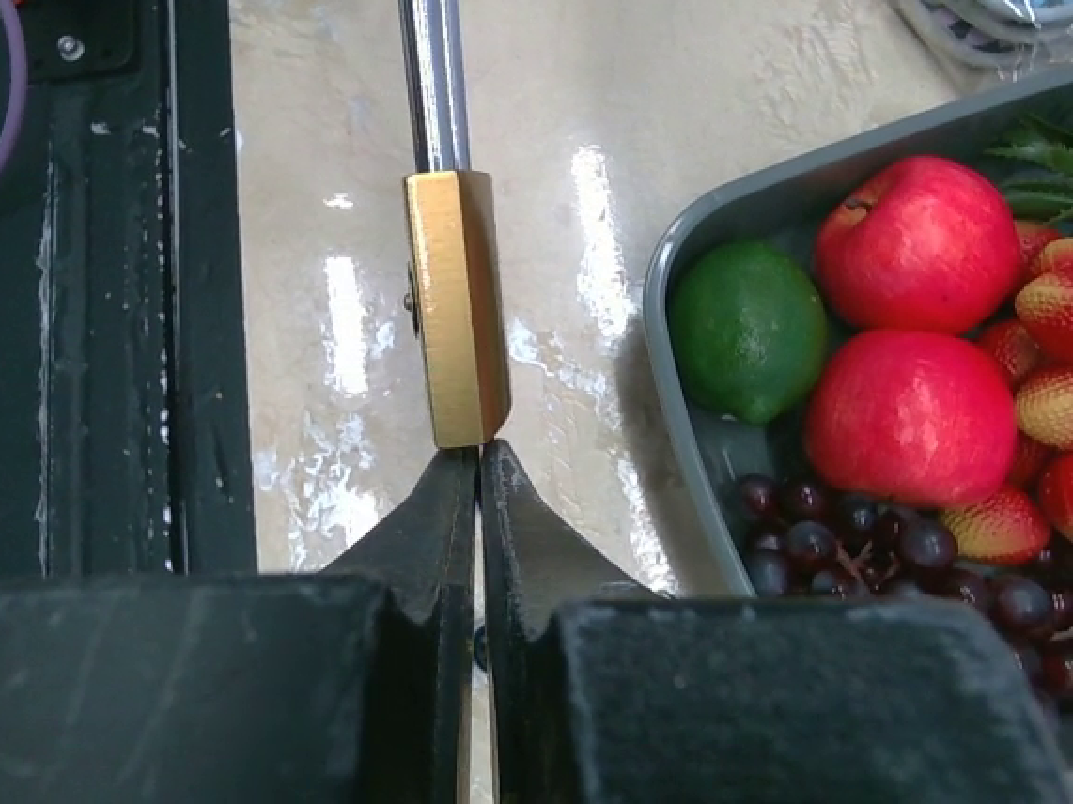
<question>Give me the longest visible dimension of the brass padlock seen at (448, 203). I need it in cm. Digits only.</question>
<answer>4.5</answer>
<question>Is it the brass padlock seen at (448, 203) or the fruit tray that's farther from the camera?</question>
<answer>fruit tray</answer>
